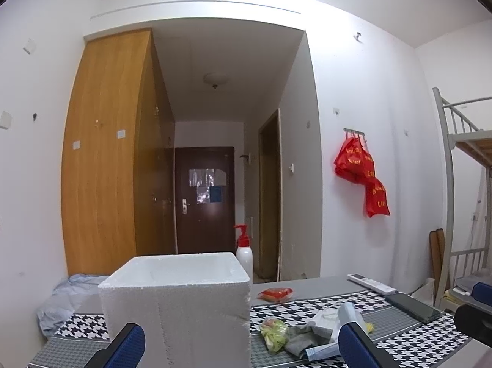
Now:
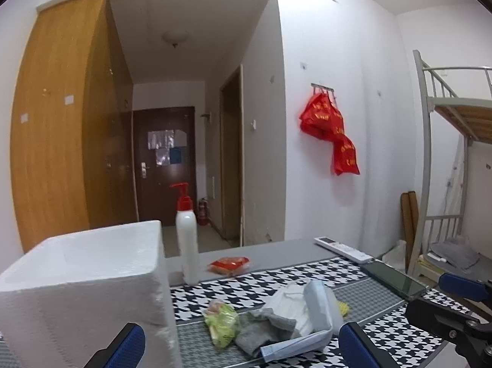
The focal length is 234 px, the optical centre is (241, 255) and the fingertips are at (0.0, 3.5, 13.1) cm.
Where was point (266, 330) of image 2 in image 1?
[310, 337]
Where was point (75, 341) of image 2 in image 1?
[180, 329]
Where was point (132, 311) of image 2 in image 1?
[231, 307]
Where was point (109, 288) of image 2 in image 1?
[219, 290]
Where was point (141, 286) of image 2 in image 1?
[241, 290]
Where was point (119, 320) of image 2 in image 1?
[220, 314]
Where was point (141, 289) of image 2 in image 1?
[240, 292]
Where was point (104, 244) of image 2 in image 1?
[195, 264]
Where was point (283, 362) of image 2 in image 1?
[321, 362]
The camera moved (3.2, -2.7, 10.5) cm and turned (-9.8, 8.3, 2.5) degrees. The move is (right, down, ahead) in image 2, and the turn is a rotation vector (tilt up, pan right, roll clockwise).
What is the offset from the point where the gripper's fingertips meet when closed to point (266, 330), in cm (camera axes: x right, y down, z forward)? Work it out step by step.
Same point in image 1: (310, 337)
Lens distortion: too large to triangulate
Depth by eye ≈ 28.5 cm
Right of the camera ≈ 3.3 cm
Down from the camera ≈ 9.4 cm
Offset = (right, down, depth) - fingertips = (3.3, 9.4, 28.5) - (0.0, 3.5, 13.1) = (3.3, 5.9, 15.4) cm
Between the fingers? no
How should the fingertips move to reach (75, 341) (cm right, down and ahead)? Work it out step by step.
Same point in image 1: (180, 329)
Lens distortion: too large to triangulate
Depth by eye ≈ 14.6 cm
Right of the camera ≈ -13.5 cm
Down from the camera ≈ 7.0 cm
Offset = (right, down, depth) - fingertips = (-13.5, 7.0, 14.6) - (0.0, 3.5, 13.1) = (-13.5, 3.5, 1.5) cm
Between the fingers? no
